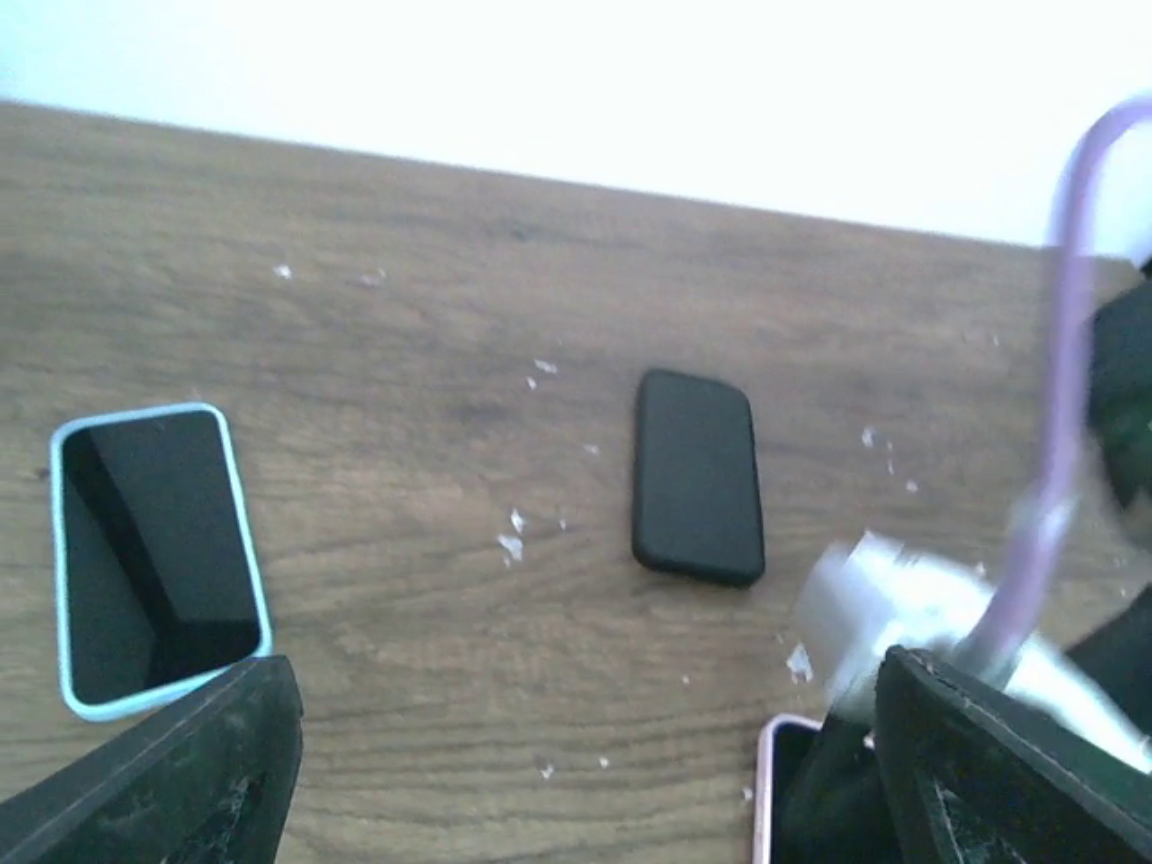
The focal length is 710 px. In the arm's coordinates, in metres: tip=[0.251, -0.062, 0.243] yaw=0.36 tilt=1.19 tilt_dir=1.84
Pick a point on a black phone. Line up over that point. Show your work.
Black phone: at (697, 472)
Spot straight below the gripper: below the picture
Gap right in the picture ≈ 0.118 m
Gap up in the picture ≈ 0.233 m
Picture right, in the arm's axes = (cos(yaw), sin(yaw)) = (cos(0.36), sin(0.36)) = (0.936, 0.352)
Picture up, in the arm's axes = (-sin(yaw), cos(yaw)) = (-0.352, 0.936)
Move = gap right × picture right + gap up × picture up = 0.118 × (0.936, 0.352) + 0.233 × (-0.352, 0.936) = (0.028, 0.260) m
Goal = tip + move = (0.251, -0.062) + (0.028, 0.260) = (0.279, 0.198) m
Distance to move = √(0.028² + 0.260²) = 0.262 m
Lined up before the move (within 0.02 m)? 0.262 ≥ 0.02, so no
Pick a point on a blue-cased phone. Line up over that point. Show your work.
Blue-cased phone: at (153, 557)
Spot straight below the gripper: below the picture
Gap right in the picture ≈ -0.149 m
Gap up in the picture ≈ 0.134 m
Picture right, in the arm's axes = (cos(yaw), sin(yaw)) = (cos(0.36), sin(0.36)) = (0.936, 0.352)
Picture up, in the arm's axes = (-sin(yaw), cos(yaw)) = (-0.352, 0.936)
Move = gap right × picture right + gap up × picture up = -0.149 × (0.936, 0.352) + 0.134 × (-0.352, 0.936) = (-0.187, 0.073) m
Goal = tip + move = (0.251, -0.062) + (-0.187, 0.073) = (0.064, 0.011) m
Distance to move = √((-0.187)² + 0.073²) = 0.201 m
Lined up before the move (within 0.02 m)? 0.201 ≥ 0.02, so no
